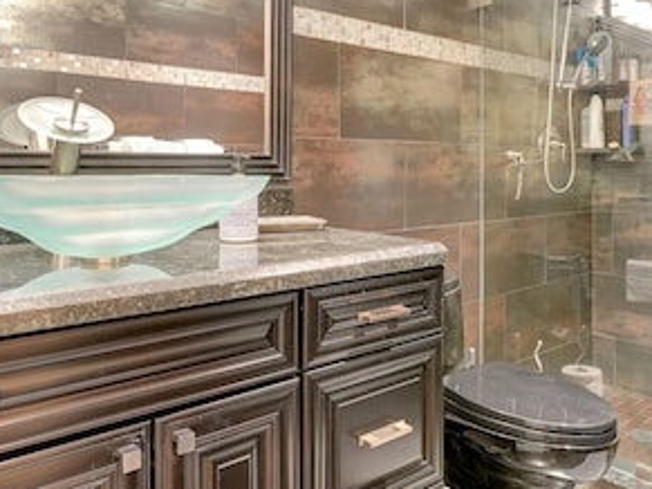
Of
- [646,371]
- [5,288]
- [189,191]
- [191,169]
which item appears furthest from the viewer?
[646,371]

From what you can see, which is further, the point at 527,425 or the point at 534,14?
the point at 534,14

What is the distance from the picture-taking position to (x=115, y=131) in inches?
55.5

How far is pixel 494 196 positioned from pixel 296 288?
1.61m

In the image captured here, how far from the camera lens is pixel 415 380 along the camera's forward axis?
4.31 feet

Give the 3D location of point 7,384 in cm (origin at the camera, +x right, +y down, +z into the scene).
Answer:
(-42, 18, 79)

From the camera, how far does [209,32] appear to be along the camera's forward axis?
154 cm

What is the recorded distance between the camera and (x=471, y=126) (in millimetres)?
2360

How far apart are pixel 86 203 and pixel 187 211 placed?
183 millimetres

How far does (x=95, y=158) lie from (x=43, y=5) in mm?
365

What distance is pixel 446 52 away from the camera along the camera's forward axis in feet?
7.30

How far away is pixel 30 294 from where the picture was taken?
2.69 feet

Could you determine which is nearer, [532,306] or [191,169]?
[191,169]

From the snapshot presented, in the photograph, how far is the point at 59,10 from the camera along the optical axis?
51.0 inches

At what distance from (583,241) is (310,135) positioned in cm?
150

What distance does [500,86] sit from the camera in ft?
7.97

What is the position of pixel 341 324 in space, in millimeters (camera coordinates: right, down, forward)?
(31, 145, 1145)

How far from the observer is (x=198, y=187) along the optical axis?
3.55 feet

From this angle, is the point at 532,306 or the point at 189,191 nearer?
the point at 189,191

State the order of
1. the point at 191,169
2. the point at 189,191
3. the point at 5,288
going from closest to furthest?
1. the point at 5,288
2. the point at 189,191
3. the point at 191,169

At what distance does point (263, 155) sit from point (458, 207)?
97 cm

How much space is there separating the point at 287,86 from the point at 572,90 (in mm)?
1443

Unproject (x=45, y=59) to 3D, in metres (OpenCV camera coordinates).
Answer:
(-0.64, -0.43, 1.30)
